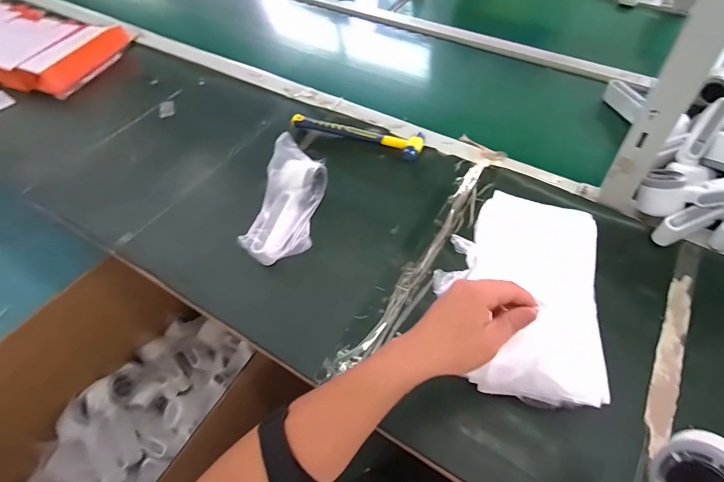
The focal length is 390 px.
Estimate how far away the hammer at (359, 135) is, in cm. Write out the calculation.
Edges: (290, 125), (424, 148)
True span parallel to the image plane ≈ 24.1 cm
Span in the image = √((424 − 290)² + (148 − 125)²) = 136 px
Depth = focal length × true span / span in the image = 390 × 24.1 / 136 = 69.1 cm
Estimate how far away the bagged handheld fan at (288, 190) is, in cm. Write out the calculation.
Edges: (307, 155), (264, 265)
True span parallel to the image plane ≈ 17.5 cm
Span in the image = √((307 − 264)² + (265 − 155)²) = 118 px
Depth = focal length × true span / span in the image = 390 × 17.5 / 118 = 57.8 cm
